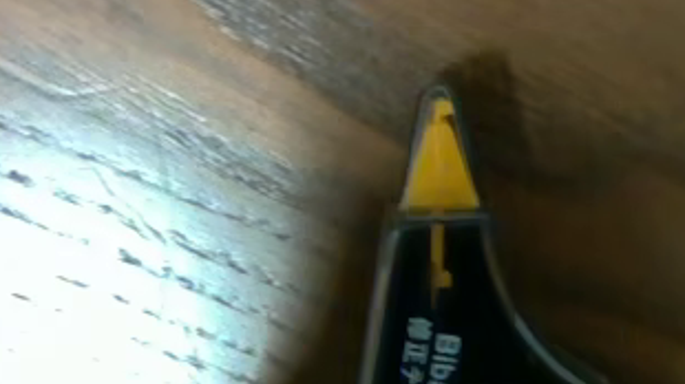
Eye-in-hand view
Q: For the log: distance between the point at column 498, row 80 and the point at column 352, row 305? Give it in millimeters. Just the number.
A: 33
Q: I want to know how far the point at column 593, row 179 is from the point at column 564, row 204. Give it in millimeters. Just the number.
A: 5
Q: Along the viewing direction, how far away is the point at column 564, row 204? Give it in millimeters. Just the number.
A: 86
